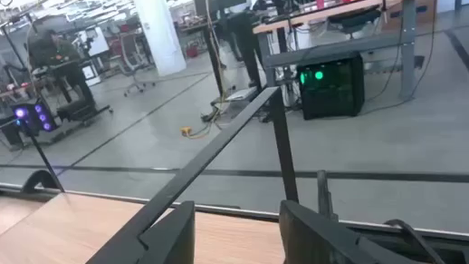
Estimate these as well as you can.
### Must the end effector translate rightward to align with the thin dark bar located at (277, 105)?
yep

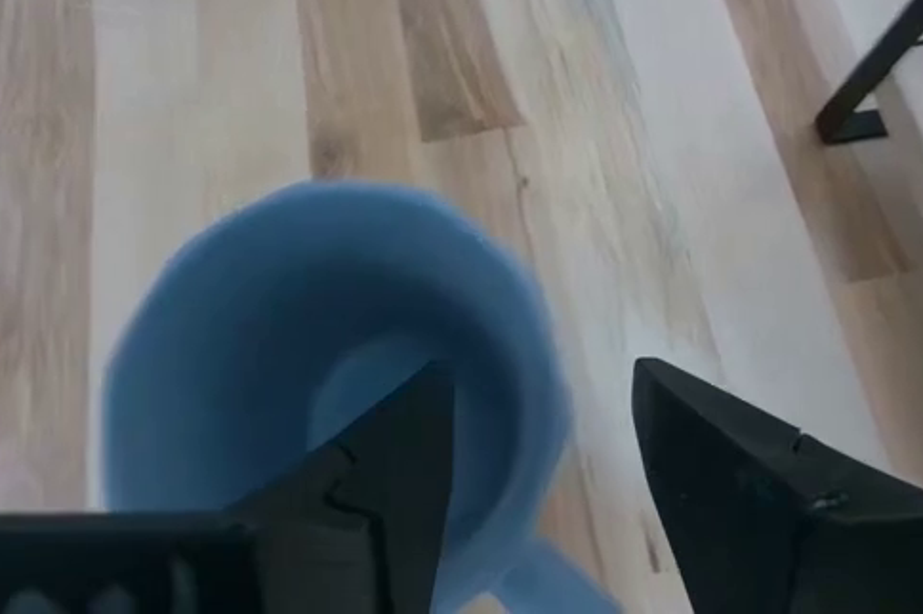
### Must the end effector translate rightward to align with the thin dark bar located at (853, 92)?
yep

